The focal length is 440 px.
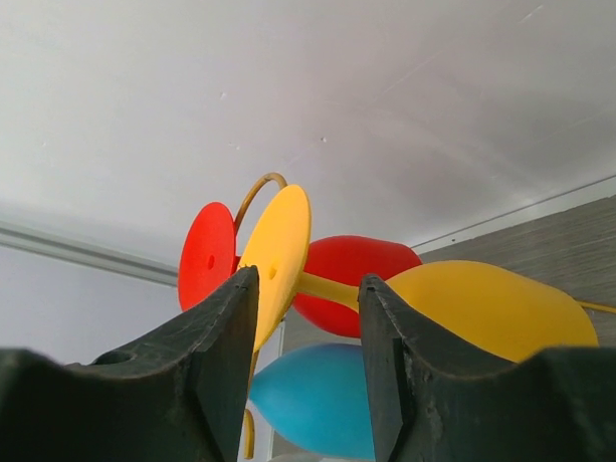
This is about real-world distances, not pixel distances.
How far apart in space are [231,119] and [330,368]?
9.13 inches

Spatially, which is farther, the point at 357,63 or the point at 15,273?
the point at 15,273

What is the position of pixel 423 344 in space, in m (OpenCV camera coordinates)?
(0.022, 0.022, 0.083)

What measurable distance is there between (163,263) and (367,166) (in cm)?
45.6

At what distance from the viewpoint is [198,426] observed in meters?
0.075

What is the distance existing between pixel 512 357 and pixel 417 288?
49 millimetres

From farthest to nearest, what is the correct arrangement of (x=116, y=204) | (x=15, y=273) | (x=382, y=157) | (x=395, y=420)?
1. (x=15, y=273)
2. (x=116, y=204)
3. (x=382, y=157)
4. (x=395, y=420)

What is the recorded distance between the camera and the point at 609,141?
0.374m

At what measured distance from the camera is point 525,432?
4.0cm

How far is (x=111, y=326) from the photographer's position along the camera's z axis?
0.711 meters

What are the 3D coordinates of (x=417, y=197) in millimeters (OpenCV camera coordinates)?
(123, -38, 486)

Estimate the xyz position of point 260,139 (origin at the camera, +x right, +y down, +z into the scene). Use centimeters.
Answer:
(-4.5, -8.7, 41.3)

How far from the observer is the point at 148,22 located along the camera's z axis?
0.999 ft

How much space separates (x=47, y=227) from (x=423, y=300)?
24.88 inches

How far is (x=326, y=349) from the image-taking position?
30.5 centimetres

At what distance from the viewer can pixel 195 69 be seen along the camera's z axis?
0.341 meters

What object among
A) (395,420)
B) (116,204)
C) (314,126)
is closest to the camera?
(395,420)

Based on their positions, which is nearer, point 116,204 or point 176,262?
point 116,204

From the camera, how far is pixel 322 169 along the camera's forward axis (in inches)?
17.80

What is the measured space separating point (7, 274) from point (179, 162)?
0.389 m

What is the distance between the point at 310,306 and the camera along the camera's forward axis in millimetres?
299

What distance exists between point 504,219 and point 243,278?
0.434 m

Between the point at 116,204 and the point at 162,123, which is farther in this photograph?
the point at 116,204
